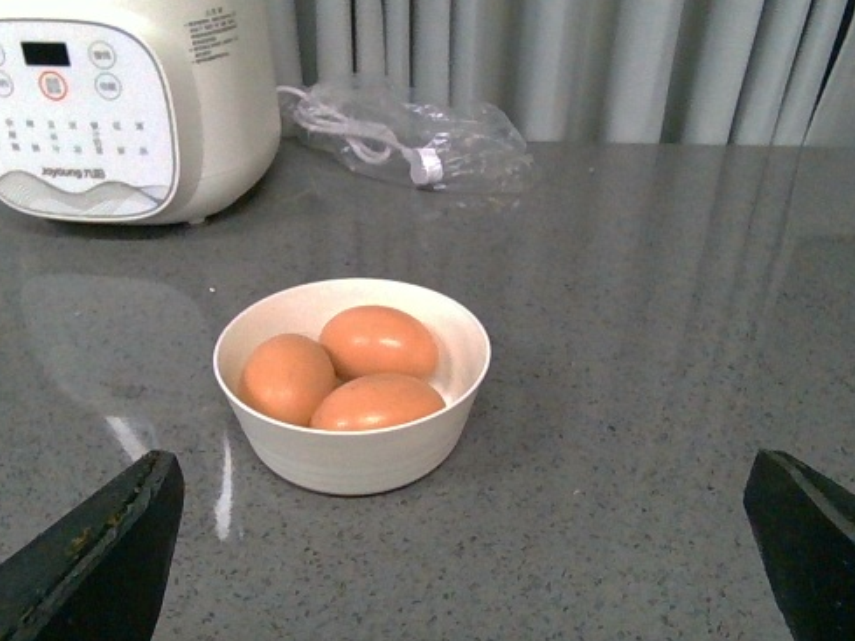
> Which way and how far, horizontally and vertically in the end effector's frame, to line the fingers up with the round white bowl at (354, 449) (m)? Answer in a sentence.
The in-plane displacement from the gripper axis to the round white bowl at (354, 449) amounts to 0.02 m left and 0.11 m down.
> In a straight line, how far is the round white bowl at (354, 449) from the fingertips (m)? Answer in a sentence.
From the fingertips, the distance to the round white bowl at (354, 449) comes to 0.17 m.
